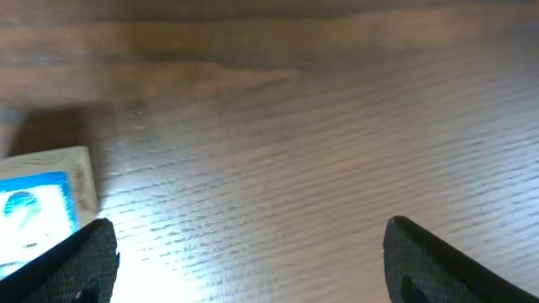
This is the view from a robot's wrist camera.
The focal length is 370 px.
- How do I reposition the tool tip sideways and up or down so it's aimed at the block at 27,203? Say it as you would aloud.
- Left by six centimetres, up by zero centimetres.
- How far away does the block at 27,203 sit from the point where this was shot? Say it as you would aloud.
- Eleven centimetres.
